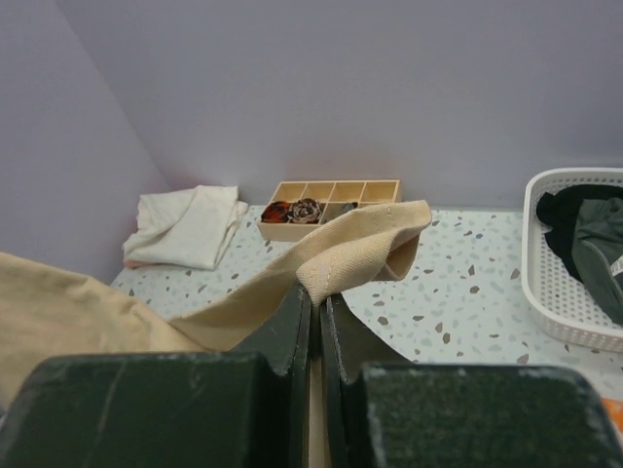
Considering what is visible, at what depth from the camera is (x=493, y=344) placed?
2.005 feet

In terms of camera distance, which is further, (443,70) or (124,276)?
(124,276)

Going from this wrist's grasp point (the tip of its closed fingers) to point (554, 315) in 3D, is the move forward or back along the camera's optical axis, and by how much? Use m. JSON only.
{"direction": "forward", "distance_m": 0.382}

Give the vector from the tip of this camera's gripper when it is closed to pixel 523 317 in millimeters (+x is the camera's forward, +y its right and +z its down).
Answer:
(481, 340, 110)

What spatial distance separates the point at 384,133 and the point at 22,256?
81.1 centimetres

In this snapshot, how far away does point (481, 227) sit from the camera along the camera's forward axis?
0.787 metres

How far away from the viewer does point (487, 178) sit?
804 mm

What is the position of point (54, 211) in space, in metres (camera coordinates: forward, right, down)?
(0.859, -0.600, -0.065)

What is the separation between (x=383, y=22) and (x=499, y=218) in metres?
0.444

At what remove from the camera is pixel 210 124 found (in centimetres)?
94.1

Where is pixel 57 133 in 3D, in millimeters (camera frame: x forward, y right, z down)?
(854, -590, -241)

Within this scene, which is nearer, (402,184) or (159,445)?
(159,445)

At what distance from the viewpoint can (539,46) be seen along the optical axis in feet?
1.992

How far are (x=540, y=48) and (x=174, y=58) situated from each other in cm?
72.1

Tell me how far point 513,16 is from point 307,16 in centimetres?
34.5

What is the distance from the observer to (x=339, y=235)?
0.464 feet

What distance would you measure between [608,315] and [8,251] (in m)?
1.108

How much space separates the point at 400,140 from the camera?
80.9 centimetres

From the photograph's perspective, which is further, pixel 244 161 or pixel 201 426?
pixel 244 161

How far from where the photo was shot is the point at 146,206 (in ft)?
3.398

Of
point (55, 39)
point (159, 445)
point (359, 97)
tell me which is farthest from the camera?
point (55, 39)

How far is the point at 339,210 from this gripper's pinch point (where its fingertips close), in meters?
0.726

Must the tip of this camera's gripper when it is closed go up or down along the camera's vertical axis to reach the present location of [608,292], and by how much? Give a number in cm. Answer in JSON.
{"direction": "down", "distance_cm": 6.3}

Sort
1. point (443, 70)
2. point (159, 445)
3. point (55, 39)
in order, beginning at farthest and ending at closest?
point (55, 39) > point (443, 70) > point (159, 445)

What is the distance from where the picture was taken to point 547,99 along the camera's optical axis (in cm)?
65.9

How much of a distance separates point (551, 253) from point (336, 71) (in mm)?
530

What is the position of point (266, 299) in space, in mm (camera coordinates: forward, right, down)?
(153, -21, 24)
